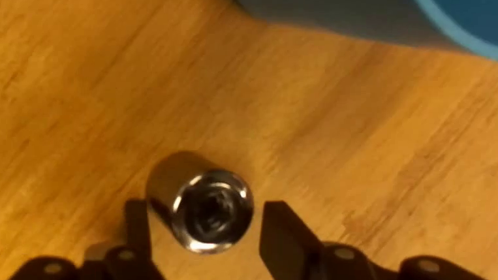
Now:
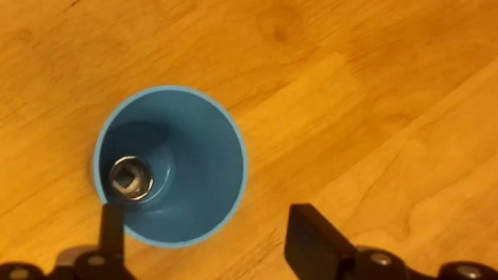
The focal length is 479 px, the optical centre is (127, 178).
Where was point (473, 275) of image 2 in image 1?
on the gripper
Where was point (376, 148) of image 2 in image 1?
out of view
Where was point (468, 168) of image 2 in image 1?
out of view
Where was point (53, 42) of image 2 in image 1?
out of view
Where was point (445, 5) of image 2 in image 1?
out of view
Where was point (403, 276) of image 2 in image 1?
on the gripper
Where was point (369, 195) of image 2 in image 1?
out of view
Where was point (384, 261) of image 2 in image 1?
on the gripper
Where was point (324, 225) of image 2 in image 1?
on the gripper
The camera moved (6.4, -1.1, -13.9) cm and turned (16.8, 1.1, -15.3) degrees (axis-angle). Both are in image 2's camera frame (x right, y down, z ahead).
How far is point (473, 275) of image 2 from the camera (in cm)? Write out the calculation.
Same point in image 1: it moves with the camera, so can't triangulate
Depth by eye ≈ 11.5 cm
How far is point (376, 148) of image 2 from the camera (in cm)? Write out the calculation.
Same point in image 1: out of view, so can't triangulate
Depth by eye ≈ 34.3 cm
